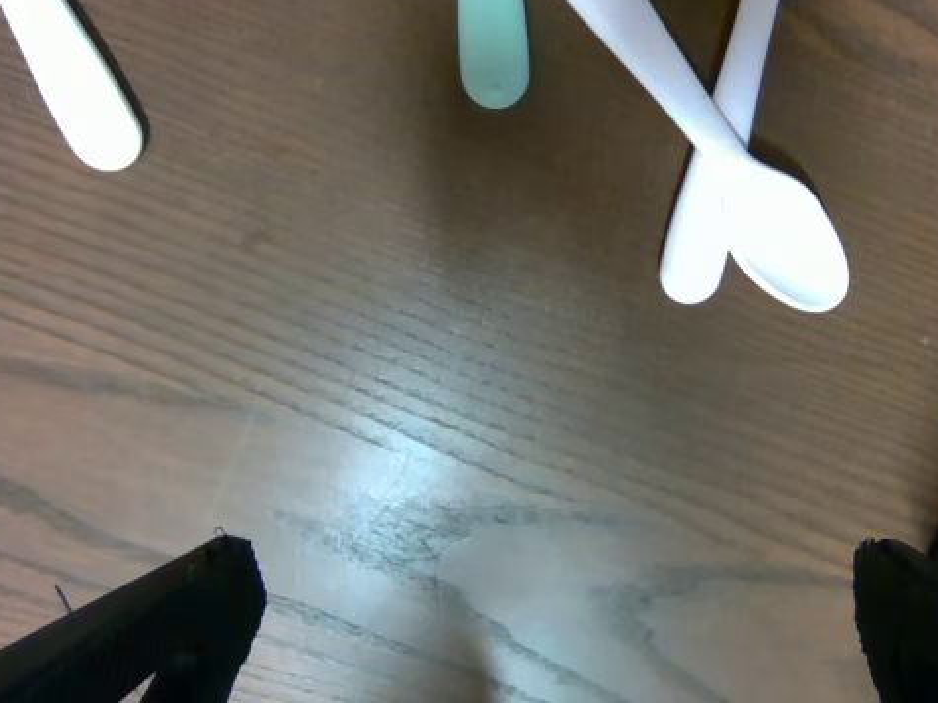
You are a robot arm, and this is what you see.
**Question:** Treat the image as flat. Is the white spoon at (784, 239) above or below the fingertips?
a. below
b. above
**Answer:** b.

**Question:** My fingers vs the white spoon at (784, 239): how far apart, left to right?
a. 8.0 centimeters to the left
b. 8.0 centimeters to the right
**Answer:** b.

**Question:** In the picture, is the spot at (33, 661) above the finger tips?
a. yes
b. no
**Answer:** b.

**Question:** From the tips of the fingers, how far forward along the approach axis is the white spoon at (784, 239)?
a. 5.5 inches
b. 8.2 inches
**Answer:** a.

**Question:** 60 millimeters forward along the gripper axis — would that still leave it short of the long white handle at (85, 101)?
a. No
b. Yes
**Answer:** b.

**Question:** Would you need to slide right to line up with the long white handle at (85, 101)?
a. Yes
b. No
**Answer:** b.

